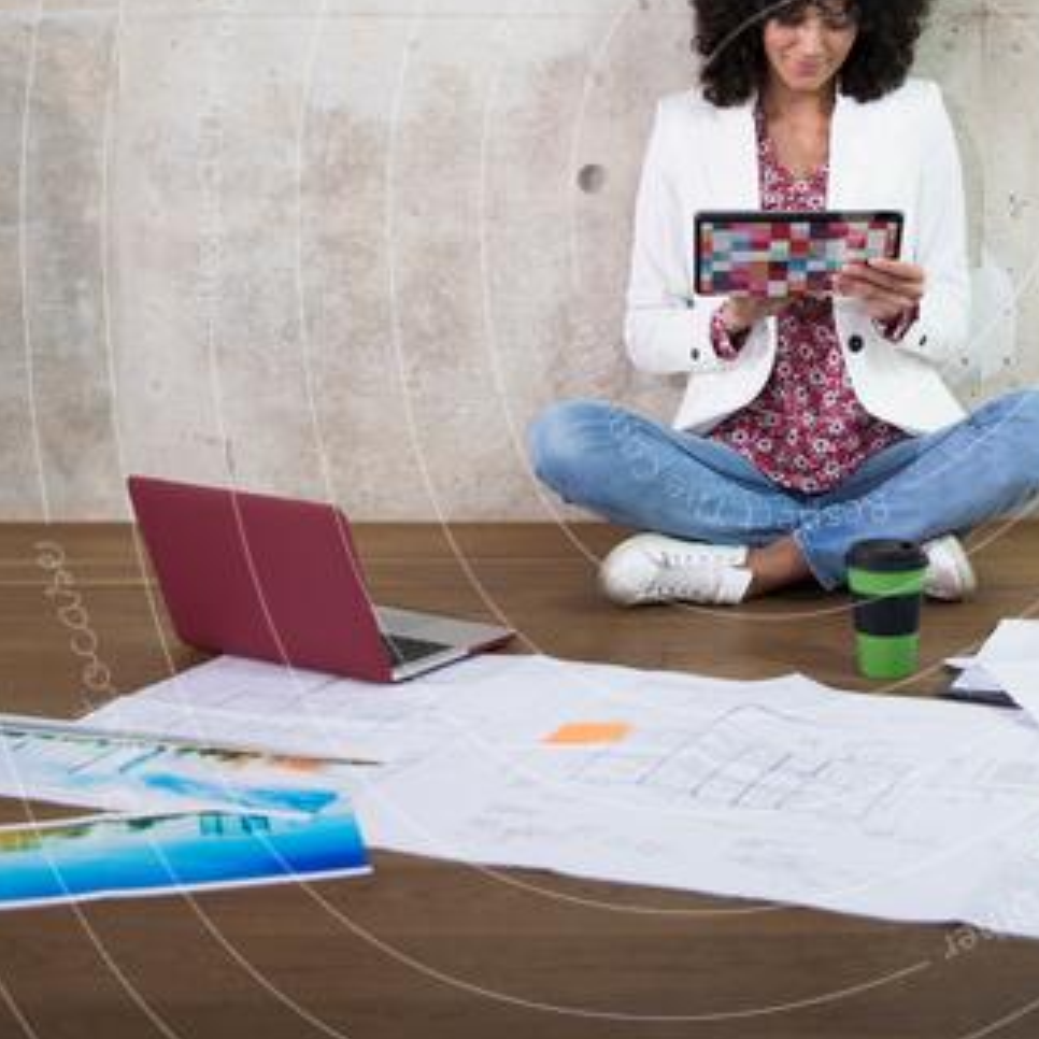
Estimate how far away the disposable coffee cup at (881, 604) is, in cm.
257.0
